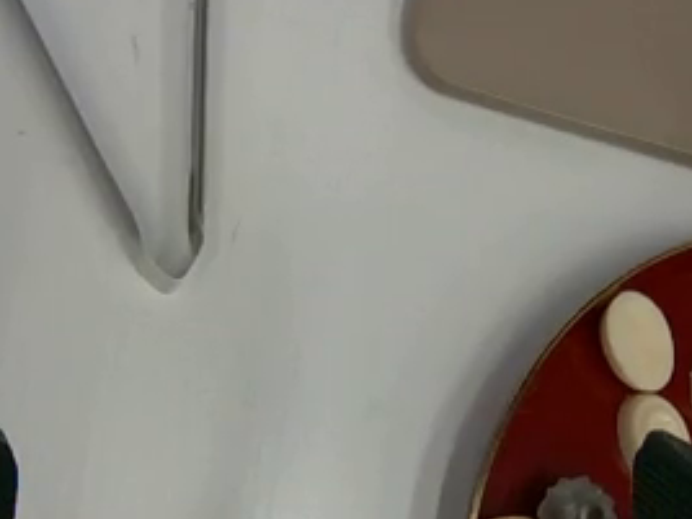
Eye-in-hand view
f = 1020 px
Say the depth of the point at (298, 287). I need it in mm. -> 384
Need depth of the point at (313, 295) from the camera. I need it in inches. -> 15.2
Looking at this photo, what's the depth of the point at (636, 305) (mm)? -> 393
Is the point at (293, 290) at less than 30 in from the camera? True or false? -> True
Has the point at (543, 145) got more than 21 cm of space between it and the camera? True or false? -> True
